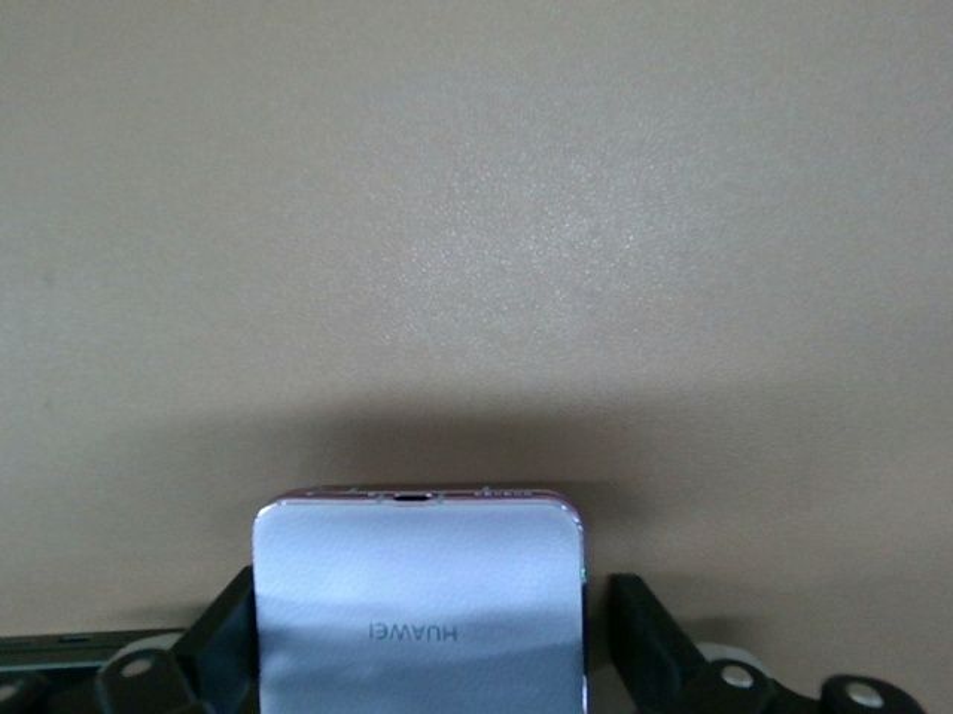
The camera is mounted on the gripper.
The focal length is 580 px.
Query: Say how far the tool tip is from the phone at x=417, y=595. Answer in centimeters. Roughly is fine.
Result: 4 centimetres
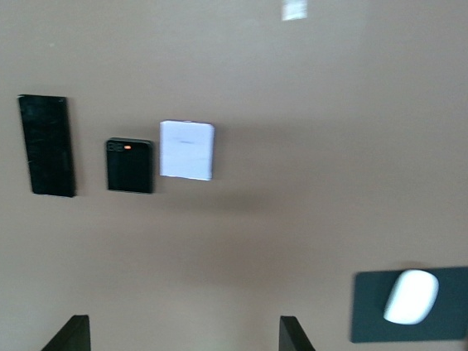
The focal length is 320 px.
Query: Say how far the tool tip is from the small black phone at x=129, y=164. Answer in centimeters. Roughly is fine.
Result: 36 centimetres
